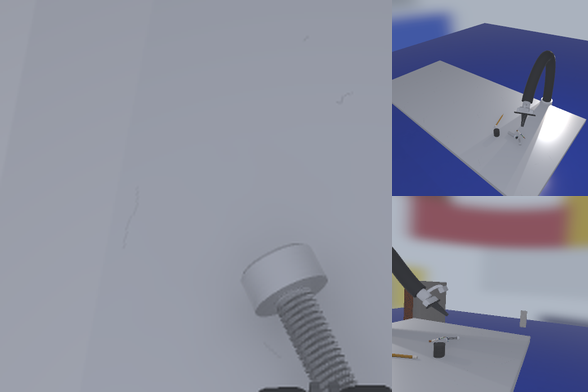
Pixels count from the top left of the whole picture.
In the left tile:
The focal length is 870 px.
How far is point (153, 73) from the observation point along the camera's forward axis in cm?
25.0

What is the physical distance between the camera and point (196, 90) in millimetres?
246

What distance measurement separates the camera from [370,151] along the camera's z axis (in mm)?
231

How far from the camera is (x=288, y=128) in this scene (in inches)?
9.32

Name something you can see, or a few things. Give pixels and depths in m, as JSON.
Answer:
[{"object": "bolt", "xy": [291, 298], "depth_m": 0.204}]
